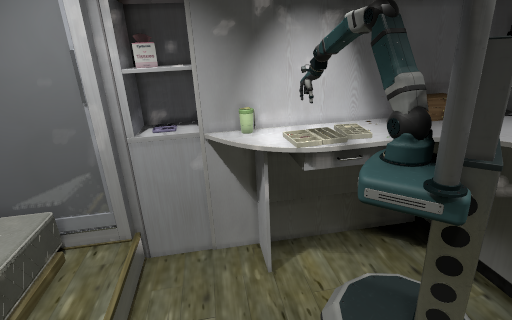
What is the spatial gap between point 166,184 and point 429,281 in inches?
53.09

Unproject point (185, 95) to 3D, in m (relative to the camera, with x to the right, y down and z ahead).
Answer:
(-0.436, -0.399, 1.852)

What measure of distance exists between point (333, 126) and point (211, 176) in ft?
2.458

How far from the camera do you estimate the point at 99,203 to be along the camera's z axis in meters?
1.628

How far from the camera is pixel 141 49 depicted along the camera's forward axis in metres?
1.567

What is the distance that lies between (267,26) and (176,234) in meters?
1.299

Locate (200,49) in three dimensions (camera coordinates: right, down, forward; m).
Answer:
(-0.279, -0.555, 1.503)

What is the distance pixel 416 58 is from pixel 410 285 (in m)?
1.229

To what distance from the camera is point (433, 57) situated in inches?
67.78

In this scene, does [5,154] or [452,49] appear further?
[452,49]

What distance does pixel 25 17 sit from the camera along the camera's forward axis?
1298mm

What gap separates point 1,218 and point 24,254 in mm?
376

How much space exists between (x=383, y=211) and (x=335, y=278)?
66.4 centimetres

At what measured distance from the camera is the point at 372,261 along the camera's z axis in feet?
5.682

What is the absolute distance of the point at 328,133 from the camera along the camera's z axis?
1.471 meters

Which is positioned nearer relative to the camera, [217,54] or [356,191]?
[217,54]

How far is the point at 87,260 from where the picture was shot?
156.4 cm

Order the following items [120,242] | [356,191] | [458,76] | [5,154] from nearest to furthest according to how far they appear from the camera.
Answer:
[458,76] → [5,154] → [120,242] → [356,191]

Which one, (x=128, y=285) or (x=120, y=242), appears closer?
(x=128, y=285)

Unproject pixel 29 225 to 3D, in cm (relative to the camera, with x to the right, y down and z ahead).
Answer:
(-107.4, 31.1, 141.9)

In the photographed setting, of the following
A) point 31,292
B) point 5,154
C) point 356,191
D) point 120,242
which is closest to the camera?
point 31,292

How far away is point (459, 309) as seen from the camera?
0.812 m

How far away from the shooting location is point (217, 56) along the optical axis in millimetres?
1528
